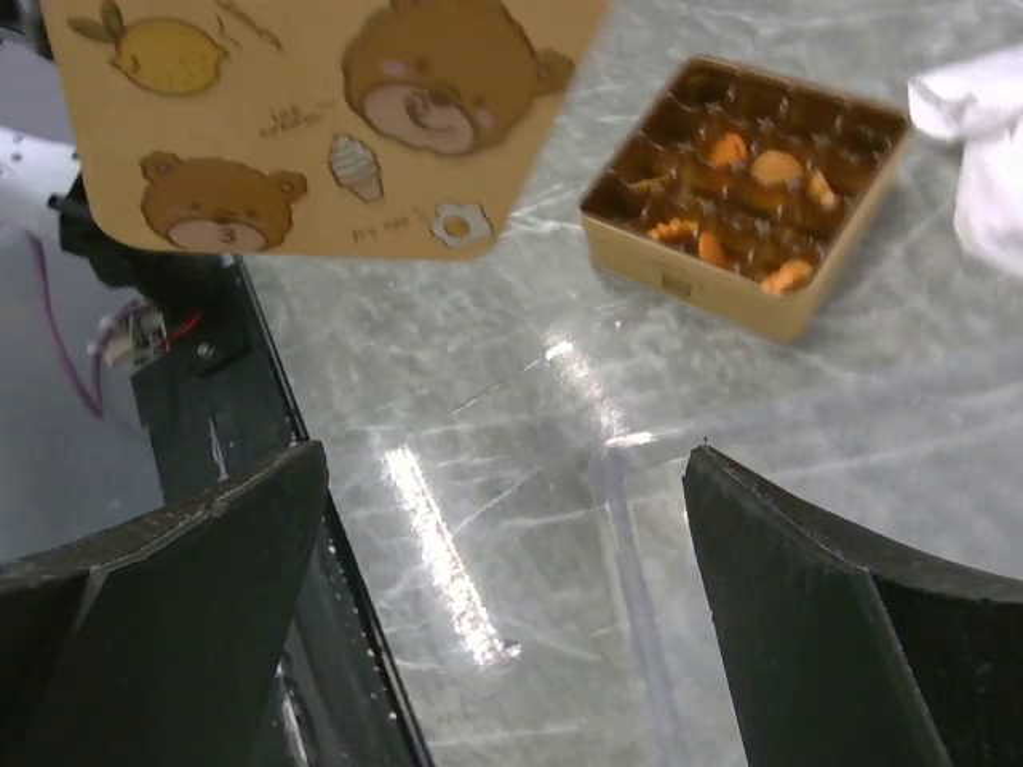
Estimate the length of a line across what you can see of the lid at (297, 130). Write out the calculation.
Physical span ~ 17.5 cm
Opposite edges: (75, 130), (547, 130)
Span in pixels = 547 - 75 = 472 px
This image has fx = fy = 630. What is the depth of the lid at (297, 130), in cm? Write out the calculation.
Distance from the camera = focal length * physical span / span in pixels = 630 * 17.5 / 472 = 23.4 cm
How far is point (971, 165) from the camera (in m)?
0.456
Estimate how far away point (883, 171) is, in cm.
42.4
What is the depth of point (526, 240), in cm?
54.6
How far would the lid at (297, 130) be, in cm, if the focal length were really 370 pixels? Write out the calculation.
Distance from the camera = focal length * physical span / span in pixels = 370 * 17.5 / 472 = 13.7 cm
